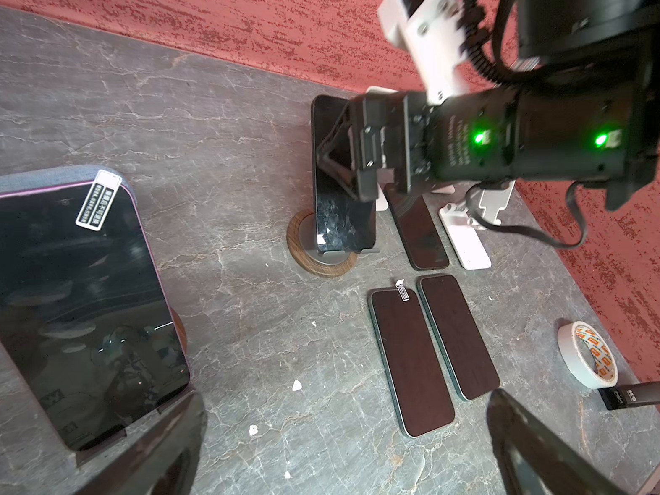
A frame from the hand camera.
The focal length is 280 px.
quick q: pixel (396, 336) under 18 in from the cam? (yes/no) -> Yes.
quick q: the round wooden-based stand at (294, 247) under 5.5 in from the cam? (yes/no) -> No.
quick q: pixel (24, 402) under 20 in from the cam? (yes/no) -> Yes.
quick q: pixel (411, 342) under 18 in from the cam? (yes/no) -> Yes.
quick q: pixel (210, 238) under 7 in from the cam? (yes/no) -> No.
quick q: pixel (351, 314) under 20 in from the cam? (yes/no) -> Yes.
